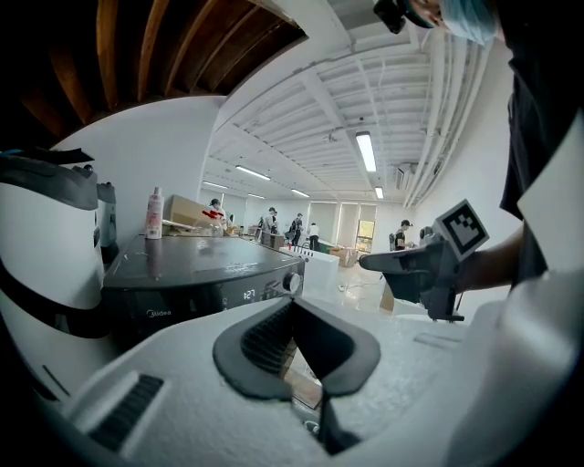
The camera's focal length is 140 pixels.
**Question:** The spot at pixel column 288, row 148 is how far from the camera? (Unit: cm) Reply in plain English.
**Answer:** The spot at pixel column 288, row 148 appears at a camera distance of 287.5 centimeters.

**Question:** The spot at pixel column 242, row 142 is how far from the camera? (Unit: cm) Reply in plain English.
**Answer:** The spot at pixel column 242, row 142 appears at a camera distance of 254.4 centimeters.

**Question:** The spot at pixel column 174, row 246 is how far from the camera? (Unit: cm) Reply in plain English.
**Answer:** The spot at pixel column 174, row 246 appears at a camera distance of 42.1 centimeters.

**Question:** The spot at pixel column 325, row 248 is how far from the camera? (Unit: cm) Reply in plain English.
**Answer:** The spot at pixel column 325, row 248 appears at a camera distance of 488.8 centimeters.

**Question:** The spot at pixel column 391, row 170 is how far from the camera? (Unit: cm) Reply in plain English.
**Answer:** The spot at pixel column 391, row 170 appears at a camera distance of 280.0 centimeters.

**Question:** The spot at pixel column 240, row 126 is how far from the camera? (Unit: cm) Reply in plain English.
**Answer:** The spot at pixel column 240, row 126 appears at a camera distance of 214.4 centimeters.

